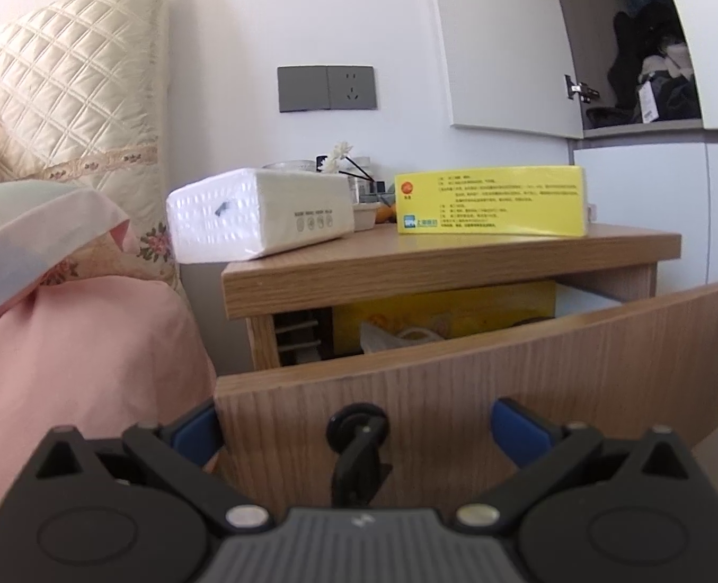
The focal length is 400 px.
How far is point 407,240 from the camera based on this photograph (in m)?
0.276

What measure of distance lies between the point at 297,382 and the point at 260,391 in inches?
0.49

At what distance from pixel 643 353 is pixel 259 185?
23.2 cm

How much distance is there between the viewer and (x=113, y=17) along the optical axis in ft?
1.242

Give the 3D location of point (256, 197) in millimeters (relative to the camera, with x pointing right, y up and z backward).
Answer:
(-61, 57, -226)

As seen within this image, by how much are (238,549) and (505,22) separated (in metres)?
0.905

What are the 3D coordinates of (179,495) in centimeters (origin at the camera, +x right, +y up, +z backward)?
(-3.5, -3.9, -6.3)

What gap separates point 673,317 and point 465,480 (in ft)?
0.455

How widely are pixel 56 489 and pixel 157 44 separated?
60.6cm

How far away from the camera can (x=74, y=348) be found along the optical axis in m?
0.193

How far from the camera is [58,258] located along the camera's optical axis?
0.759 feet

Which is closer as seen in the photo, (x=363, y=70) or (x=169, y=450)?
(x=169, y=450)

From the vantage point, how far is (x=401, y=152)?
664 mm

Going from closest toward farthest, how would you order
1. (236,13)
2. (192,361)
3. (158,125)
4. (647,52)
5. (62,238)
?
(62,238), (192,361), (158,125), (236,13), (647,52)

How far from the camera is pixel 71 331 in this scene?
0.207m

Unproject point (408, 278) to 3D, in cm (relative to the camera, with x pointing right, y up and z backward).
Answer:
(2.7, 0.7, -21.9)

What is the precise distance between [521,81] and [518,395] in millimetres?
764

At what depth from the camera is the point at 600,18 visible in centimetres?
69.0

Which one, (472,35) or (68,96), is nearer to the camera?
(68,96)

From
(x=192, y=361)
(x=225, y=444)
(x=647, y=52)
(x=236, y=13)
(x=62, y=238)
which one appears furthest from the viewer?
(x=647, y=52)

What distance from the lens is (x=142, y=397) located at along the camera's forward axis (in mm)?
225

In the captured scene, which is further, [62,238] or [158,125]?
[158,125]

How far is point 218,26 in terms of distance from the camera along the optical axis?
52.7cm
